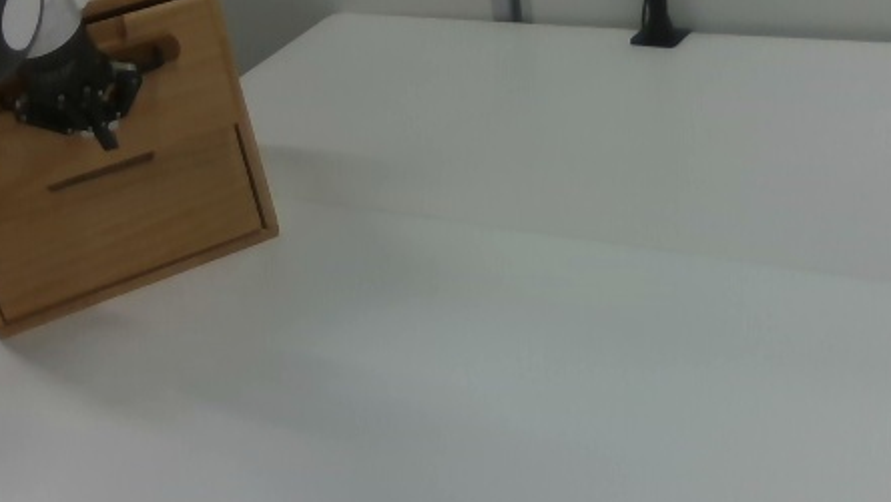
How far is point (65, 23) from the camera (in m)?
1.088
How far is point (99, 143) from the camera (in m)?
1.261
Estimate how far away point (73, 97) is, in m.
1.190
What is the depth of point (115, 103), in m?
1.230
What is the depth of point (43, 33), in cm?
107.5
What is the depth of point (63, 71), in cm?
112.7
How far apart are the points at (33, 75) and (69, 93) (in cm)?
6.2
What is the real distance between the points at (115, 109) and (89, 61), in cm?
8.7
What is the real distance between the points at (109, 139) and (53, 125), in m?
0.062
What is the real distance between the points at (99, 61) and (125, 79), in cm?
4.4
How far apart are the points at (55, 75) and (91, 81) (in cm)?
5.8
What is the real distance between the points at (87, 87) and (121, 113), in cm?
5.7
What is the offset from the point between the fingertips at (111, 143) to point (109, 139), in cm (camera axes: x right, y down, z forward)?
0.4, -0.2, -2.1
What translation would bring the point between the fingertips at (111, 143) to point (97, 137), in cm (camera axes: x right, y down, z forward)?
-0.7, -0.3, -2.3
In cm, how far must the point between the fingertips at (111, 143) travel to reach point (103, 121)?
5.0
